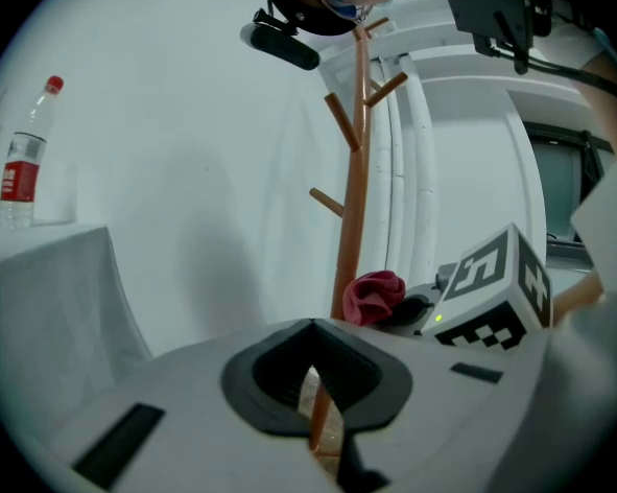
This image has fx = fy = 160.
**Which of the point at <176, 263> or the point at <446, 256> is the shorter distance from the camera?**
The closer one is the point at <176, 263>.

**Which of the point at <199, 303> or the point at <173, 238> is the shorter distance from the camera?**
The closer one is the point at <173, 238>.

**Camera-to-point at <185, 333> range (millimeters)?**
I'd estimate 271 millimetres.

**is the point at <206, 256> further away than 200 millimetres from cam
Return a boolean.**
true

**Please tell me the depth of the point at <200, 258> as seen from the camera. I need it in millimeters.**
About 294 millimetres.

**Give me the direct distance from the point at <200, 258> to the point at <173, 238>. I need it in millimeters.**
Somewhere around 69 millimetres.

